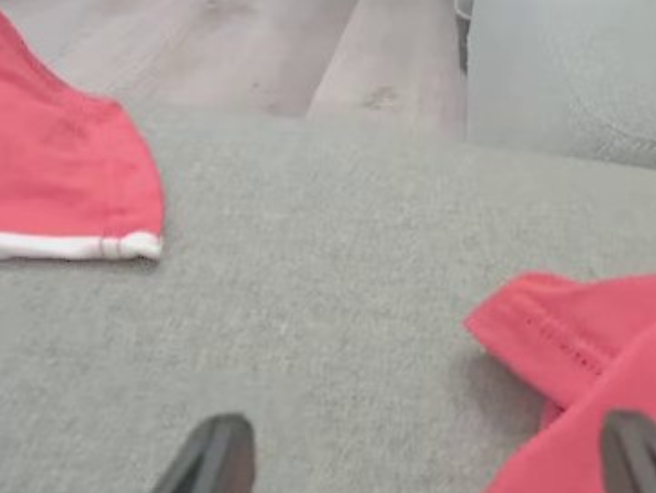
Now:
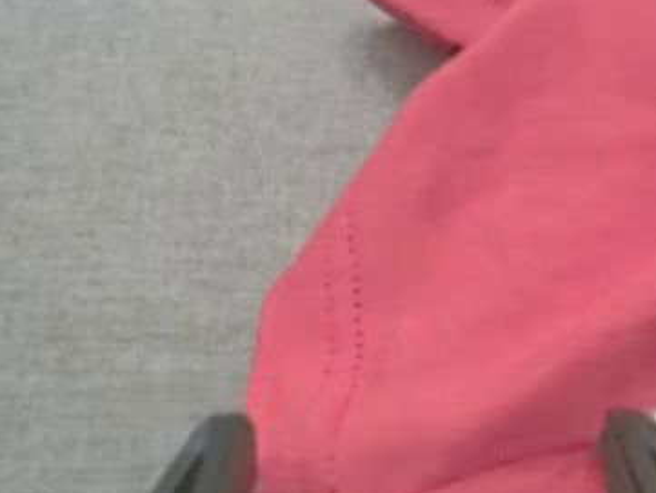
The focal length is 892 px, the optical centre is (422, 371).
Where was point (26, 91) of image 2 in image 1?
[183, 411]
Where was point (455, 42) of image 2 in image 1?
[547, 395]
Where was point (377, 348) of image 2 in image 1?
out of view
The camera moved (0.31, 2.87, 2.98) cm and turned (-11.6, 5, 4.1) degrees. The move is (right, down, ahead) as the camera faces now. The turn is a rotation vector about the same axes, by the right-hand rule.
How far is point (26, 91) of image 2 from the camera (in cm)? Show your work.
Same point in image 1: (183, 411)
Lens distortion: small
Corrected for the turn = (183, 411) rotated by (11.6, -5, -4.1) degrees = (91, 248)
Parallax in y = 248 − 91 = 157 px
Pixels from centre = 248 − 371 = -123 px
Depth = (focal length × move down − pixels from centre × move ahead) ÷ parallax = (892 × 2.87 − (-123) × 2.98) ÷ 157 = (2560.04 − (-366.54)) ÷ 157 = 2926.58 ÷ 157 = 18.6 cm
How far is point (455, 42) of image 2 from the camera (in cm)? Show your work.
Same point in image 1: (547, 395)
Lens distortion: small
Corrected for the turn = (547, 395) rotated by (11.6, -5, -4.1) degrees = (464, 207)
Parallax in y = 207 − 42 = 165 px
Pixels from centre = 207 − 371 = -164 px
Depth = (focal length × move down − pixels from centre × move ahead) ÷ parallax = (892 × 2.87 − (-164) × 2.98) ÷ 165 = (2560.04 − (-488.72)) ÷ 165 = 3048.76 ÷ 165 = 18.5 cm
